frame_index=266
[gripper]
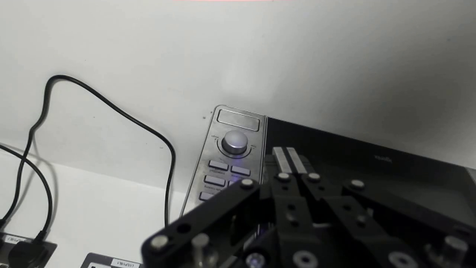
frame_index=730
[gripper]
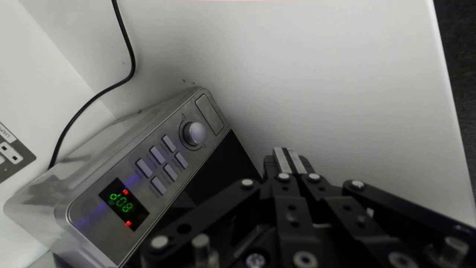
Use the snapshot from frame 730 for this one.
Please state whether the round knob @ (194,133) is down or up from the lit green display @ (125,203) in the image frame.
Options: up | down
up
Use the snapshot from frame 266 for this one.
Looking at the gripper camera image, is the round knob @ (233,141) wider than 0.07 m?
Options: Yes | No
No
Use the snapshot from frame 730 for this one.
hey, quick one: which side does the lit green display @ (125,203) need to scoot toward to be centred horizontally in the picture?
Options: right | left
right
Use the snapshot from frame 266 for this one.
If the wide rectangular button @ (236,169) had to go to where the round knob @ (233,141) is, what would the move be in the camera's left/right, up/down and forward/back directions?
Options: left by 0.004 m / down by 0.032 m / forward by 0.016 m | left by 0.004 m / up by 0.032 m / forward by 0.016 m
left by 0.004 m / up by 0.032 m / forward by 0.016 m
